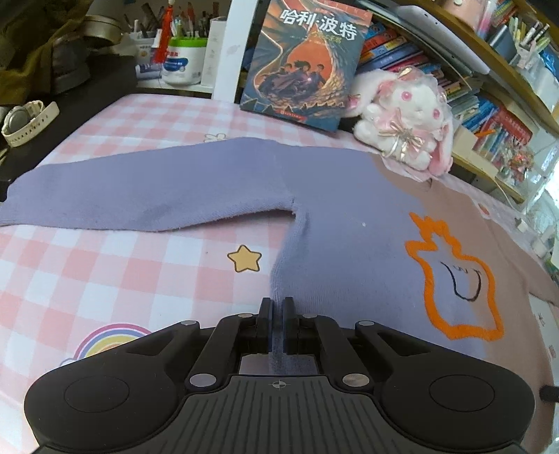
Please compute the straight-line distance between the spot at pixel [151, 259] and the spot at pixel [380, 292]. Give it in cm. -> That's roughly 17.3 cm.
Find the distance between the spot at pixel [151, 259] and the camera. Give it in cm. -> About 17.0 cm from the camera.
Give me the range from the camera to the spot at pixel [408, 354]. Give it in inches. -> Looks like 2.9 in.
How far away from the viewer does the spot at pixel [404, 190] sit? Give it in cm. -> That's 33.1 cm.
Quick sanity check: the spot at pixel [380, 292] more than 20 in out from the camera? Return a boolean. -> False
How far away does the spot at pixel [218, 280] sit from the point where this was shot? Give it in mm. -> Its depth is about 175 mm.
